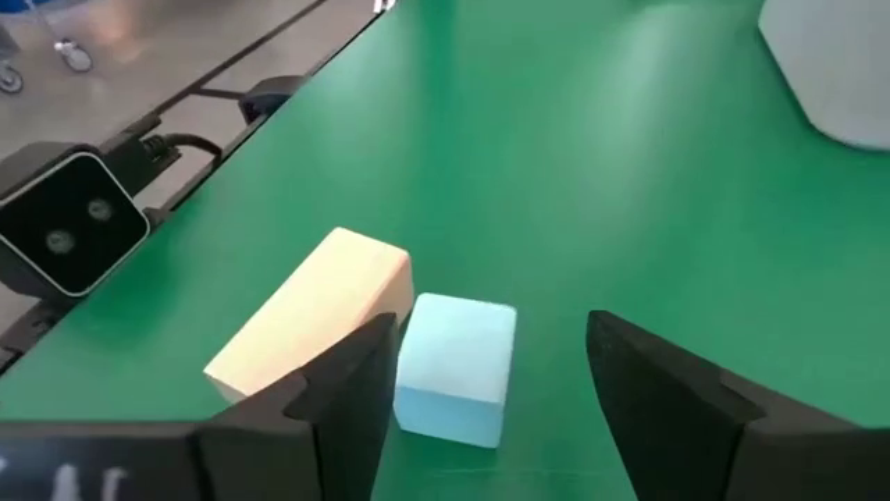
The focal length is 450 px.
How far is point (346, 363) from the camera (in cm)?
7.5
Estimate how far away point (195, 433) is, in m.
0.034
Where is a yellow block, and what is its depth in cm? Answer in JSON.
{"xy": [351, 284], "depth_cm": 13.5}
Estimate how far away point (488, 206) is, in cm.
20.6
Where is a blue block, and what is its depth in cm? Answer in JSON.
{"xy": [455, 354], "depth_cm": 11.7}
